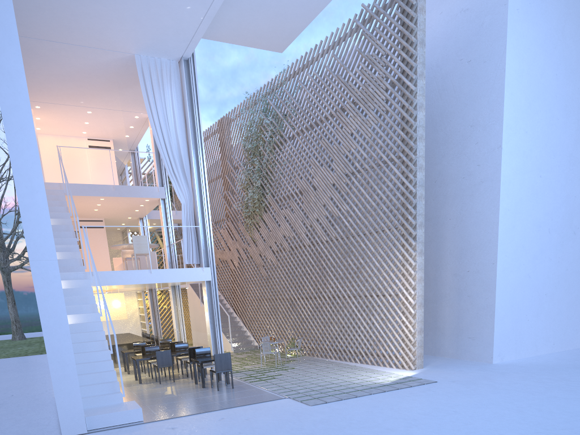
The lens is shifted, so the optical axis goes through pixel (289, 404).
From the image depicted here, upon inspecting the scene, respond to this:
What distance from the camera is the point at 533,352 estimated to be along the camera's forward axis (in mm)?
6186

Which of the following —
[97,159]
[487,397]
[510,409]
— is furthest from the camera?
[97,159]

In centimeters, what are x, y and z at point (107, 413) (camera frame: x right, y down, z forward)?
(-156, 8, 398)

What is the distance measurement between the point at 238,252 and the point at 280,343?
2.07 metres

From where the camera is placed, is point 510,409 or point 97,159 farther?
point 97,159

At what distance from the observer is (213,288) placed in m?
6.04

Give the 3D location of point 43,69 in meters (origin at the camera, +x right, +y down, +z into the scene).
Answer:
(-2.89, -3.93, 5.46)

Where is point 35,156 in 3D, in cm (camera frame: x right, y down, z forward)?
(-184, -179, 336)

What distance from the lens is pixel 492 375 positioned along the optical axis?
203 inches

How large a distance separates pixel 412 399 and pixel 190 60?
15.4ft

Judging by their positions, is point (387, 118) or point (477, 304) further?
point (477, 304)

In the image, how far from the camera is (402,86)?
5094 mm

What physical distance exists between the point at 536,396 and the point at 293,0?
4696 mm

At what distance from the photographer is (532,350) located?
616cm

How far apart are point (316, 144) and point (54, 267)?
438 centimetres

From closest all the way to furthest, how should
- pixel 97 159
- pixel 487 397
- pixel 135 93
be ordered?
pixel 487 397 < pixel 135 93 < pixel 97 159

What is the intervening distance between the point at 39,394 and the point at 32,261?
107 inches

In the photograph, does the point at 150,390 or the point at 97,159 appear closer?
the point at 150,390

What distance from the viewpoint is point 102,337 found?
4.81 meters

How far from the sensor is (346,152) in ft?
19.5

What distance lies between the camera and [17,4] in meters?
4.26

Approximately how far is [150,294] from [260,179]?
322 centimetres

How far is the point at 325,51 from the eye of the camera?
602cm
